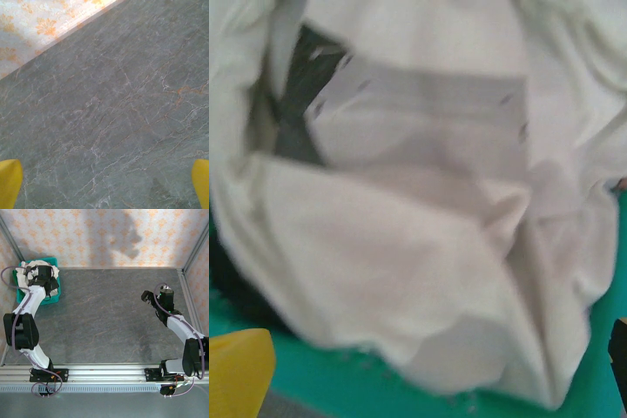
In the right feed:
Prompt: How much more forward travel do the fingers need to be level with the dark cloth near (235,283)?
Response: 6 centimeters

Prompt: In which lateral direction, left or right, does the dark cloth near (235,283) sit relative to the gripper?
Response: Left

